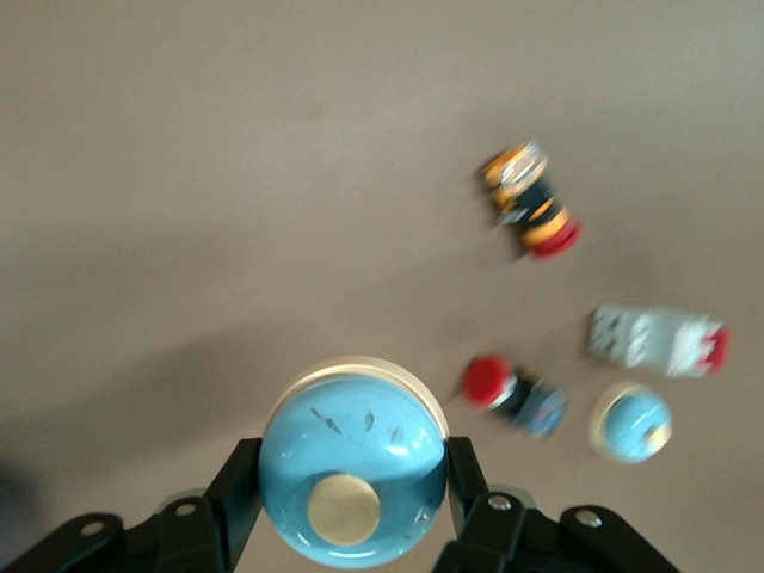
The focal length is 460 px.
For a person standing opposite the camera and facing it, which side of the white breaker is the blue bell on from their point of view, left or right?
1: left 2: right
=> 2
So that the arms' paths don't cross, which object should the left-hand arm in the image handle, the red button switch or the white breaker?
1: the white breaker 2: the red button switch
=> 2
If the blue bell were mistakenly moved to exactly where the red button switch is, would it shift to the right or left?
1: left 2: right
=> 2
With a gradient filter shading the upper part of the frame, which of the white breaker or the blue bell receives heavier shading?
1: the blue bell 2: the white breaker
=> 2
